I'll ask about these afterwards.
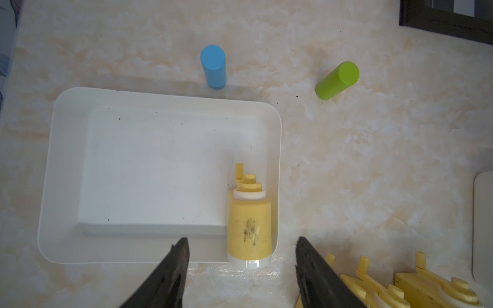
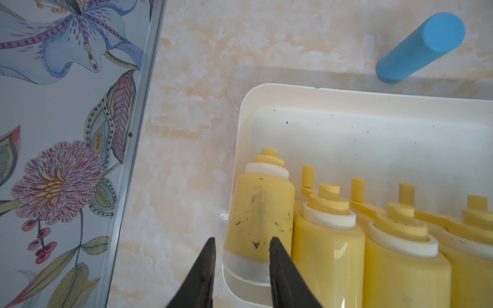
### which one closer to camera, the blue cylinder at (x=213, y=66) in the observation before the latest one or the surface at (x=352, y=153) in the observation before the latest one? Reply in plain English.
Of the two, the blue cylinder at (x=213, y=66) in the observation before the latest one and the surface at (x=352, y=153) in the observation before the latest one, the one nearest the camera is the blue cylinder at (x=213, y=66) in the observation before the latest one.

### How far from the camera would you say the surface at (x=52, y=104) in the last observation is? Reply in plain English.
The distance between the lens and the surface at (x=52, y=104) in the last observation is 179 mm.

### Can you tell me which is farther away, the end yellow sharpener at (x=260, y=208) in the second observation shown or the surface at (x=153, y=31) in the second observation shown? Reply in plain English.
As for the end yellow sharpener at (x=260, y=208) in the second observation shown and the surface at (x=153, y=31) in the second observation shown, the farther away is the surface at (x=153, y=31) in the second observation shown.

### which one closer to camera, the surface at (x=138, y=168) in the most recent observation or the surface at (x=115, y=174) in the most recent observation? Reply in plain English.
Of the surface at (x=115, y=174) in the most recent observation and the surface at (x=138, y=168) in the most recent observation, the one nearer the lens is the surface at (x=138, y=168) in the most recent observation.

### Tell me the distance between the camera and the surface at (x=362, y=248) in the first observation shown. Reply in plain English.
The surface at (x=362, y=248) in the first observation shown lies at roughly 264 mm from the camera.

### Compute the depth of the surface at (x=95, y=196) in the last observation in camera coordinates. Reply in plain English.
From where the picture was taken, the surface at (x=95, y=196) in the last observation is about 241 mm away.

